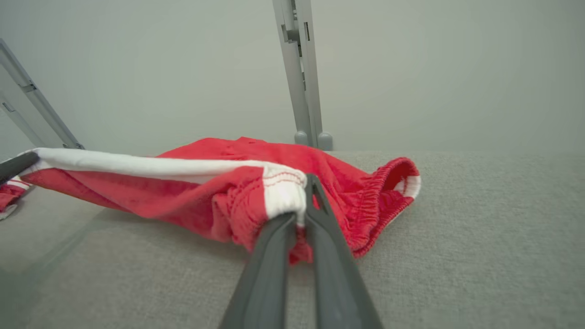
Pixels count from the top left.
Measured from the camera, the farther of the surface at (79, 14) and the surface at (431, 102) is the surface at (79, 14).
In camera coordinates, the surface at (449, 29) has a depth of 40.4 cm.
Looking through the camera, the surface at (487, 122) is about 48.1 cm away.
